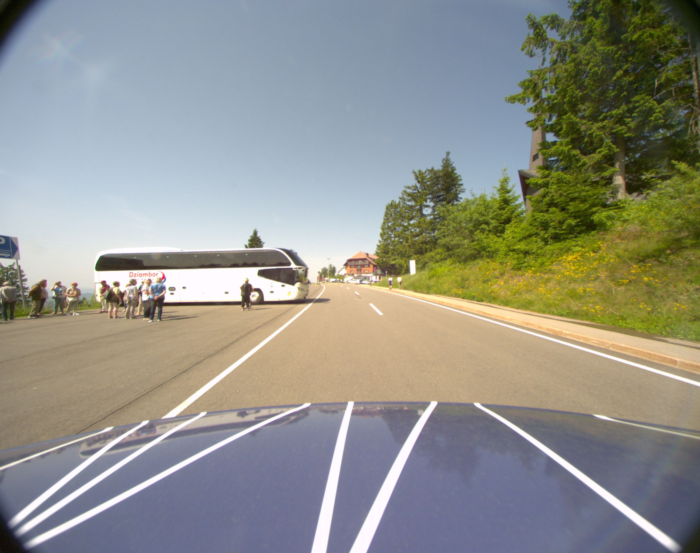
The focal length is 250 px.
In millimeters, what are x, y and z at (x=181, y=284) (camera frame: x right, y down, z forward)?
(-10065, 321, 14589)

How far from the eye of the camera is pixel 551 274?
11688 mm

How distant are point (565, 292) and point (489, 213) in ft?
38.0

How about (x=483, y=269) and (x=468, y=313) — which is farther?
(x=483, y=269)

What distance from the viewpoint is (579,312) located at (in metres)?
8.57

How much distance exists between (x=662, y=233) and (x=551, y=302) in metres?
3.65

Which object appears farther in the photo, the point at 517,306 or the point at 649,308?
the point at 517,306

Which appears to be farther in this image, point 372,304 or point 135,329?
point 372,304

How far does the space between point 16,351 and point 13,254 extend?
1252 cm

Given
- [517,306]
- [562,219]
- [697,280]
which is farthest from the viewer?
[562,219]

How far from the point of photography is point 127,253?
14.9 meters

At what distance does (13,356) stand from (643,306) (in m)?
16.6

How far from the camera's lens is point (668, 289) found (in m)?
7.27

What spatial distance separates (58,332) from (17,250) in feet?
33.7

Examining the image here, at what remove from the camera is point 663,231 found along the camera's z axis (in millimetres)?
7674

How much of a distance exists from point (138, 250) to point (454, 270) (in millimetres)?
23840

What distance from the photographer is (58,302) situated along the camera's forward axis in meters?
12.3

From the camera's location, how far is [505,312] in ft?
35.8

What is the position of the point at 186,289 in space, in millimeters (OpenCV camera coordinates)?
(-9794, 583, 14588)

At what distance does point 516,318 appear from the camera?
887 cm

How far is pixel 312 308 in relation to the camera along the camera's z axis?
1325 cm

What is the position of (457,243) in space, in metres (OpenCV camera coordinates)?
(8.71, -2.95, 20.28)

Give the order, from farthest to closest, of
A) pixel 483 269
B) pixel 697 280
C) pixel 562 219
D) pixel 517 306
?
pixel 483 269
pixel 562 219
pixel 517 306
pixel 697 280
